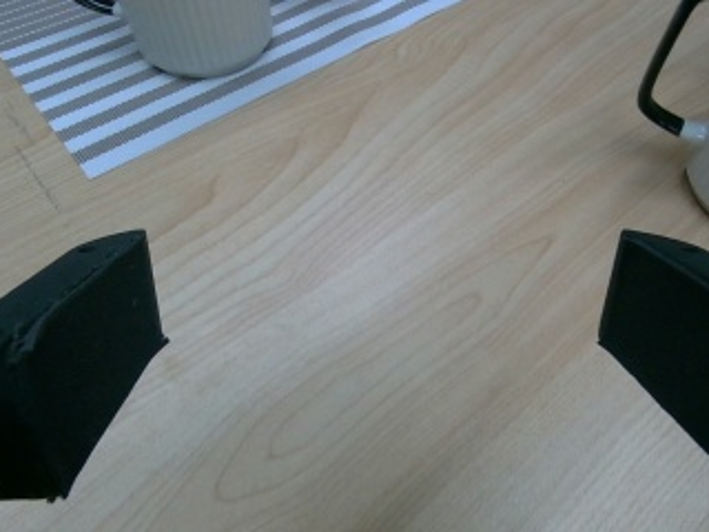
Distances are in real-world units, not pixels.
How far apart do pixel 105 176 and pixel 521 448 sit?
23.0 cm

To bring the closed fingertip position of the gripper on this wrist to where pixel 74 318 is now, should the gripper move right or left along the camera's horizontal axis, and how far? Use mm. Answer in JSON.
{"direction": "left", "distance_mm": 44}

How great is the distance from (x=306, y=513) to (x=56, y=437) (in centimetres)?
11.2

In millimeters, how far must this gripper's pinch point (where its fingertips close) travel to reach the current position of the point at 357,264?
105

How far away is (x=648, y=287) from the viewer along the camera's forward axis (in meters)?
0.082

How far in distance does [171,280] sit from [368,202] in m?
0.097

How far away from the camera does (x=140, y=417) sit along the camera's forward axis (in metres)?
0.174

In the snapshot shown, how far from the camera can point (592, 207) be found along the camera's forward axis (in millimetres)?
232

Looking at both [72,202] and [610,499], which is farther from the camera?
[72,202]

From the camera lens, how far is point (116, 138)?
0.262 metres

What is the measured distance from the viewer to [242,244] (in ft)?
0.719

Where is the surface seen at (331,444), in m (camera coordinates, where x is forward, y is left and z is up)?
(0.169, 0.008, -0.063)

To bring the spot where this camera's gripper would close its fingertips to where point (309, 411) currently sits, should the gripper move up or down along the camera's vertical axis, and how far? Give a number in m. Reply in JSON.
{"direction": "down", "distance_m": 0.058}

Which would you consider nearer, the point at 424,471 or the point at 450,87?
the point at 424,471

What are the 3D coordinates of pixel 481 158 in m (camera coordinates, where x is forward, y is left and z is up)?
(0.251, -0.066, 0.056)

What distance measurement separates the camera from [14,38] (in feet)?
1.051

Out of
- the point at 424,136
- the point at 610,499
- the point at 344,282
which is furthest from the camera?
the point at 424,136

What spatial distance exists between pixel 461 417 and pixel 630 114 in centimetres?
20.9

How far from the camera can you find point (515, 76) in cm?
29.3

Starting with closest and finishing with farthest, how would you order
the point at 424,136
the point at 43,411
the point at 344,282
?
the point at 43,411 → the point at 344,282 → the point at 424,136

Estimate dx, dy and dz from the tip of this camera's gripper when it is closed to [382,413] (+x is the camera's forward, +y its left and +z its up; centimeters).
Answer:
(6.7, -0.6, -5.8)

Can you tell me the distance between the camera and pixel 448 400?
0.583ft

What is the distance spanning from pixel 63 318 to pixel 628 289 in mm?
92

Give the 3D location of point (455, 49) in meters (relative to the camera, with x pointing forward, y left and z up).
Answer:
(0.309, -0.065, 0.139)

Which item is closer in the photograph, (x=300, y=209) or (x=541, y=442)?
(x=541, y=442)

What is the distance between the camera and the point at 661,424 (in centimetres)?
17.2

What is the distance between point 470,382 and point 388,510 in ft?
0.180
